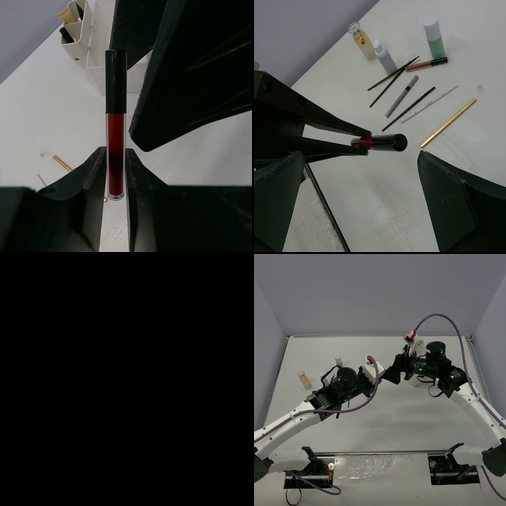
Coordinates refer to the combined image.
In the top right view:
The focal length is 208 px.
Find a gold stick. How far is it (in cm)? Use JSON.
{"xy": [449, 122], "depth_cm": 43.9}
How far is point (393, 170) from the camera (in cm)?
45.9
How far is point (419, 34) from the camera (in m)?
0.57
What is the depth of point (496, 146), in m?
0.39
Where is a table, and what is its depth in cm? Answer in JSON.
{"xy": [487, 78], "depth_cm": 43.9}
